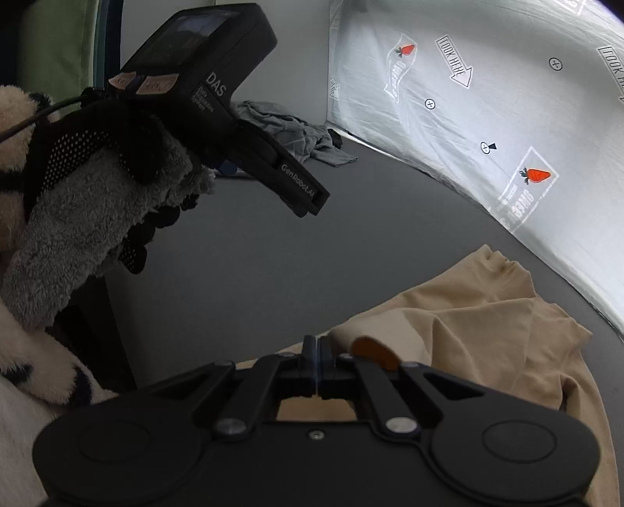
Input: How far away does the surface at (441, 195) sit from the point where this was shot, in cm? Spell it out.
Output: Sixty-two centimetres.
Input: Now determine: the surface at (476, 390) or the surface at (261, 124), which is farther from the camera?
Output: The surface at (261, 124).
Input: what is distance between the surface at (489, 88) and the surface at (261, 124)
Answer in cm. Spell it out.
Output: Fifty-three centimetres.
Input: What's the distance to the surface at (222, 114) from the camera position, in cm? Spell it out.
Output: Twelve centimetres.
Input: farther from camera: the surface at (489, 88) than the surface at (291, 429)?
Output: Yep.
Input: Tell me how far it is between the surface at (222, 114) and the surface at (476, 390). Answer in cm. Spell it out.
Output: Fifteen centimetres.
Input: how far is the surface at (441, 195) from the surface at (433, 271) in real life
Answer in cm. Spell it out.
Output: Thirty centimetres.
